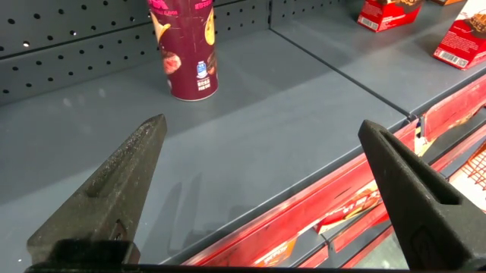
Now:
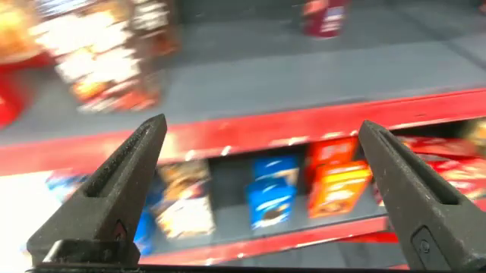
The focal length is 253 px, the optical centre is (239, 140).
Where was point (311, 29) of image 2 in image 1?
[179, 91]
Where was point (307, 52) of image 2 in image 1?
[181, 130]
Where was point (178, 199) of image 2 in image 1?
out of view
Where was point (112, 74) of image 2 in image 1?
out of view
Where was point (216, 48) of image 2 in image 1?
[37, 154]
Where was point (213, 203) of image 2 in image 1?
out of view
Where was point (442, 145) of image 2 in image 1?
hidden
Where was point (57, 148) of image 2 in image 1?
out of view
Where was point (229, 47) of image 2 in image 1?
[61, 147]
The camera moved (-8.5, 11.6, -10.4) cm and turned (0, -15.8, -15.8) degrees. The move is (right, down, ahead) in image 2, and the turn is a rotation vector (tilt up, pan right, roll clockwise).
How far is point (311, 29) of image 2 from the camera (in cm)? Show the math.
In image 1: (179, 91)
Lens distortion: small
Without the rotation = (179, 91) rotated by (0, 15.8, 15.8) degrees = (264, 87)
Disparity in y = 87 - 29 = 58 px
Pixels from centre = 87 - 140 = -53 px
Depth = (focal length * move down - pixels from centre * move ahead) / disparity = (253 * 11.6 - (-53) * (-10.4)) / 58 = (2934.8 - 551.2) / 58 = 2383.6 / 58 = 41.1 cm
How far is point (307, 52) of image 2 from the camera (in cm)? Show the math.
In image 1: (181, 130)
Lens distortion: small
Without the rotation = (181, 130) rotated by (0, 15.8, 15.8) degrees = (256, 125)
Disparity in y = 125 - 52 = 73 px
Pixels from centre = 125 - 140 = -15 px
Depth = (focal length * move down - pixels from centre * move ahead) / disparity = (253 * 11.6 - (-15) * (-10.4)) / 73 = (2934.8 - 156) / 73 = 2778.8 / 73 = 38.1 cm
